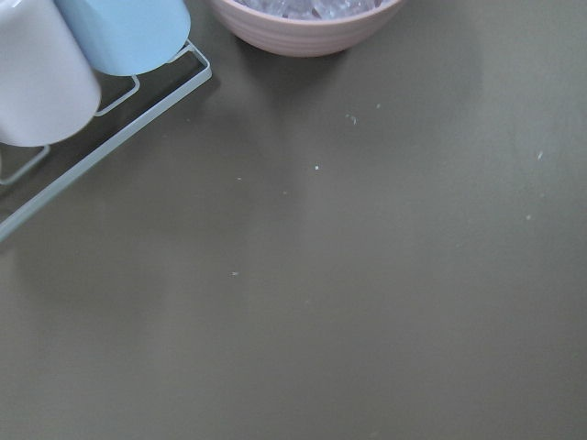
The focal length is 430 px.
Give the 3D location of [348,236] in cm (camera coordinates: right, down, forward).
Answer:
(4.5, 1.1, 34.8)

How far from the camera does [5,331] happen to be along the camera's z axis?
0.32 m

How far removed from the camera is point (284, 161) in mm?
360

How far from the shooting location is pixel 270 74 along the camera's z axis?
0.38m

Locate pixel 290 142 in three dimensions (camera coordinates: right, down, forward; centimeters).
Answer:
(-0.3, -6.8, 36.4)

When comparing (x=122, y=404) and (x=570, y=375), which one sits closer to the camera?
(x=122, y=404)

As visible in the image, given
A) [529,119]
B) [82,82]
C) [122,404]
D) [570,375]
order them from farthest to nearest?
[529,119], [570,375], [122,404], [82,82]

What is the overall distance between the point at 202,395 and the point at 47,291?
0.14m

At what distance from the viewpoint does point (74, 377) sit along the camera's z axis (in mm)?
313

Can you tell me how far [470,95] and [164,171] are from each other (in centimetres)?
27.8

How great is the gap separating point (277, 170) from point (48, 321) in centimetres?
21.1

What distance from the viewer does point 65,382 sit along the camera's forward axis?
0.31 meters

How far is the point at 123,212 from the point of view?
342mm

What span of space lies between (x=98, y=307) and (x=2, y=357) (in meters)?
0.08

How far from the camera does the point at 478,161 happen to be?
0.37 metres

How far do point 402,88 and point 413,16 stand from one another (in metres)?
0.08

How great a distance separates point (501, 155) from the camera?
0.37 metres

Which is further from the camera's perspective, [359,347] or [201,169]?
[201,169]

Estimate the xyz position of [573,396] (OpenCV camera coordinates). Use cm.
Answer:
(21.8, 13.6, 33.0)

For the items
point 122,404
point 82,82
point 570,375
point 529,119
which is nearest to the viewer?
point 82,82

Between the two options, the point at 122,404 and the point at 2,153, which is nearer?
the point at 122,404

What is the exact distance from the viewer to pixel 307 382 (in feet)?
1.05

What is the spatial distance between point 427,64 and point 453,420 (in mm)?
301
